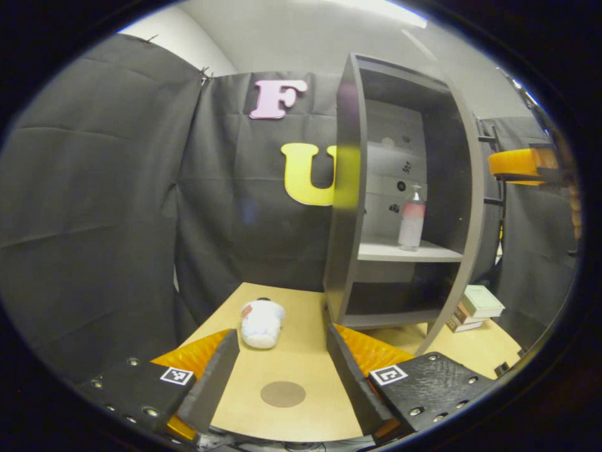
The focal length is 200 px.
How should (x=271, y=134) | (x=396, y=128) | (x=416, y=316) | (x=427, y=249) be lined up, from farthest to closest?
(x=271, y=134)
(x=396, y=128)
(x=427, y=249)
(x=416, y=316)

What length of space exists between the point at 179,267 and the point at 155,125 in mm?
805

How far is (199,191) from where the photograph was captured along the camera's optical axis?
0.835m

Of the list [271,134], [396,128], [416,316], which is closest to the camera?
[416,316]

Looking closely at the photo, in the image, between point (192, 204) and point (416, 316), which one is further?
point (192, 204)

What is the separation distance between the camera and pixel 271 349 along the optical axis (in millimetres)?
463

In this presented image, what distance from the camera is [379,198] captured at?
690 mm

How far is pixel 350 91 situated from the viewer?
1.386 ft

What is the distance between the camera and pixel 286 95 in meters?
0.838

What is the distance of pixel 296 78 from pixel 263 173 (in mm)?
682

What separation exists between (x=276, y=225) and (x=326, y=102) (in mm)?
754

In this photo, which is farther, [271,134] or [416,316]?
[271,134]

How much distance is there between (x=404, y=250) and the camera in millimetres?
475

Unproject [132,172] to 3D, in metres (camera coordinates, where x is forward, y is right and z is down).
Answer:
(0.545, -0.644, -0.242)

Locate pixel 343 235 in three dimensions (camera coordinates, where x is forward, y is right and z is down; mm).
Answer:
(507, 109, 26)

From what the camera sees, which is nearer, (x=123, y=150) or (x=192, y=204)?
(x=123, y=150)

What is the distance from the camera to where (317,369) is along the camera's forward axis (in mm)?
390

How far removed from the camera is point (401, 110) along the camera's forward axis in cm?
62.8

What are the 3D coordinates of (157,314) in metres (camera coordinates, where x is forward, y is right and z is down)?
(0.656, -0.650, 0.462)

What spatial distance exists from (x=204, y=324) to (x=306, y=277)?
1.681 feet

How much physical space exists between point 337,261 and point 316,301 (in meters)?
0.349

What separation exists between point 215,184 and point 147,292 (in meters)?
0.638

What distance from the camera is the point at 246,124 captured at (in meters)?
0.825
